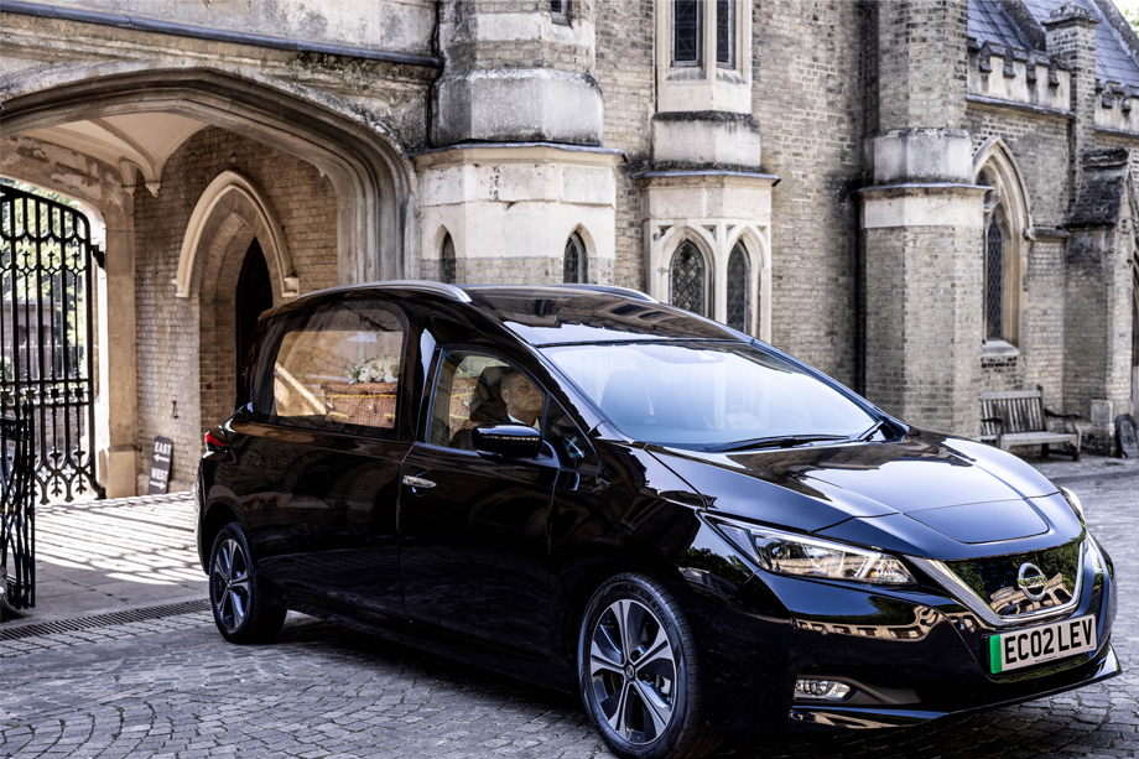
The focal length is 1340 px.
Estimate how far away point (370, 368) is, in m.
6.14
